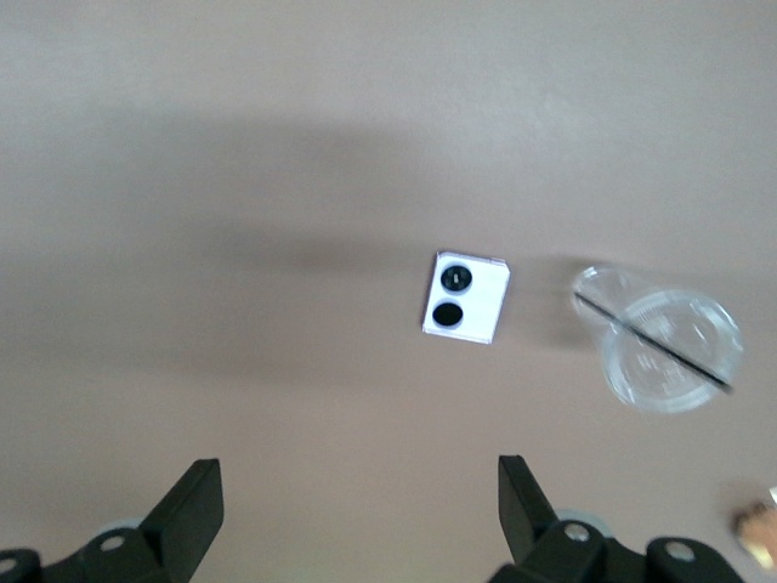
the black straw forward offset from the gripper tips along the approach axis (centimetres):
16.1
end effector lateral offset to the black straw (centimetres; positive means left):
-22.6
